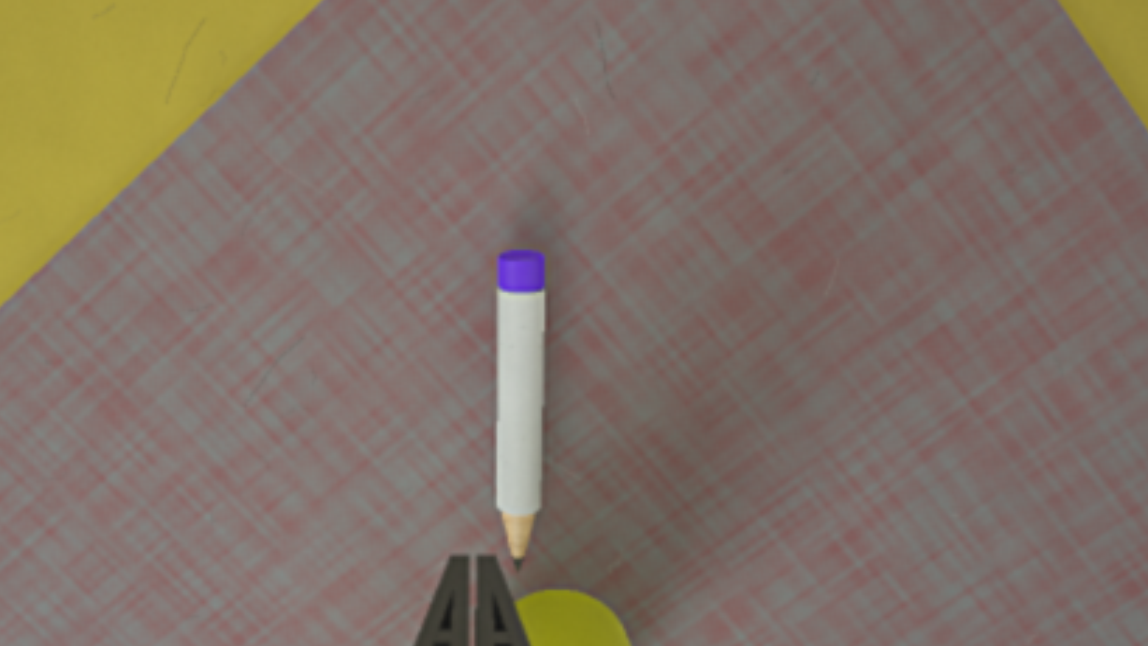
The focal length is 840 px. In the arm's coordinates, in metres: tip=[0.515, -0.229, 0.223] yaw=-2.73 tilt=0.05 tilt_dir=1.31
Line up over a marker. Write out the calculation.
Marker: pixel (520, 394)
Going straight down, the gripper lands at: (488, 333)
Offset right in the image ≈ 0.012 m
Offset up in the image ≈ -0.016 m
Image right, in the arm's axes = (cos(yaw), sin(yaw)) = (cos(-2.73), sin(-2.73)) = (-0.916, -0.400)
Image up, in the arm's axes = (-sin(yaw), cos(yaw)) = (0.400, -0.916)
Move = offset right · image right + offset up · image up = 0.012 · (-0.916, -0.400) + (-0.016) · (0.400, -0.916) = (-0.017, 0.010) m
Target = tip + move = (0.515, -0.229) + (-0.017, 0.010) = (0.498, -0.219) m
Length of the move = √((-0.017)² + 0.010²) = 0.01972 m
Lined up to begin with (within 0.02 m)? 0.01972 < 0.02, so yes
